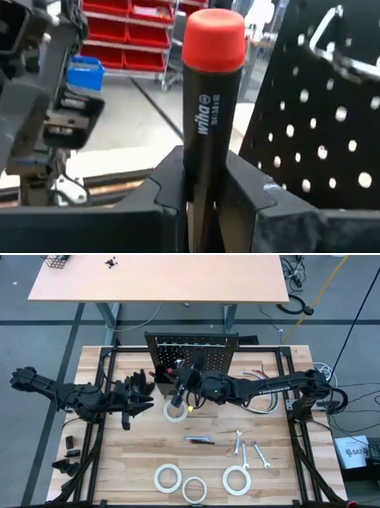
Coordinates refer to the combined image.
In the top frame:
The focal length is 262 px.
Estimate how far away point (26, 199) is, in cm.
44.2
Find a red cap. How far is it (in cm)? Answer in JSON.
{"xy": [214, 37], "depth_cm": 5.5}
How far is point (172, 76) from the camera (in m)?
3.811
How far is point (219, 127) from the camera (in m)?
0.069
